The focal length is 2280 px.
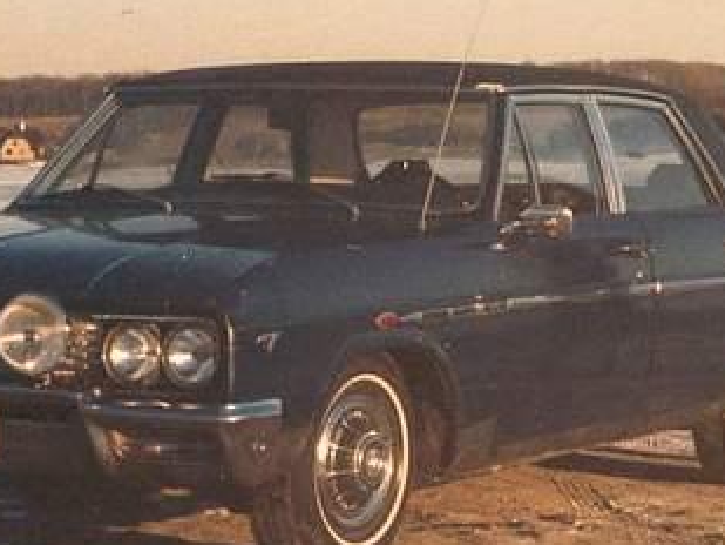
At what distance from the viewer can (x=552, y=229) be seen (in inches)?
274

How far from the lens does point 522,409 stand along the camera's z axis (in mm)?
7014

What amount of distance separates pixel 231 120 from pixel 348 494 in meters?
1.73

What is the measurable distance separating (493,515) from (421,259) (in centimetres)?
142

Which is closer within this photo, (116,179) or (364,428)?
(364,428)

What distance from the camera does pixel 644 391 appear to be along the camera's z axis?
25.3 ft

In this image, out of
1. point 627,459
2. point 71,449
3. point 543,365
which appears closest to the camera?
point 71,449

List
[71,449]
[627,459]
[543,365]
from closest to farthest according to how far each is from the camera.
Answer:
1. [71,449]
2. [543,365]
3. [627,459]

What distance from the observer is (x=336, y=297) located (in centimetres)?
616

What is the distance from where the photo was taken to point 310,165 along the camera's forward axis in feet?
24.5

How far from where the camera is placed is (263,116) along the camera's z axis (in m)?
7.64

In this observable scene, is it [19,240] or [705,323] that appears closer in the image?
[19,240]

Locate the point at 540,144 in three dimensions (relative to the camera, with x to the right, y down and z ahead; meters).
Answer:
(0.59, -0.42, 7.51)

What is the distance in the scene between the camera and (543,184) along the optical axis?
747 cm

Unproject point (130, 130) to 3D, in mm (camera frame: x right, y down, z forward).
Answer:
(-792, -484, 7774)

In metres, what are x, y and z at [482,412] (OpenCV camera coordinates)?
(0.36, 0.42, 6.81)

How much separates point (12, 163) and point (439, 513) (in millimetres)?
46223

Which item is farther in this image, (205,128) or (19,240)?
(205,128)

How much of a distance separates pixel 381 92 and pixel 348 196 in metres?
0.45

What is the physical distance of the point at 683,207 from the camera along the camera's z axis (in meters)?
8.26

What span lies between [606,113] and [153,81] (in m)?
1.60

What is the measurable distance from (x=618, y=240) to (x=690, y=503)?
1100mm

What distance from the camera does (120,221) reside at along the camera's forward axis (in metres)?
6.91
